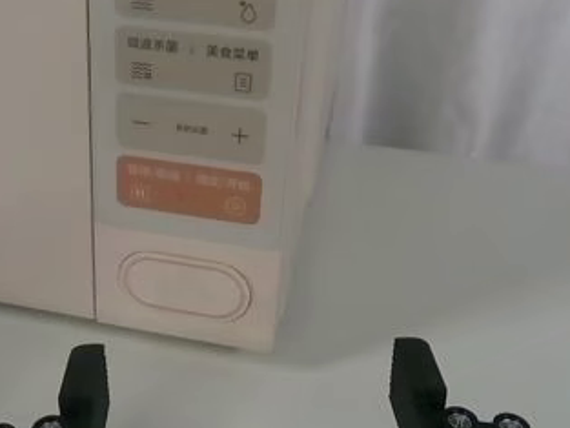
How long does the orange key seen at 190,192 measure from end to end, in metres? Approximately 0.059 m.
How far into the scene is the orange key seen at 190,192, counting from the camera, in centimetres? Its depth is about 28.5 cm.
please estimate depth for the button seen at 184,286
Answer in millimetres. It's about 304 mm away.
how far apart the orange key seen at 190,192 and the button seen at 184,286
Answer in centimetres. It's about 4.6 cm.
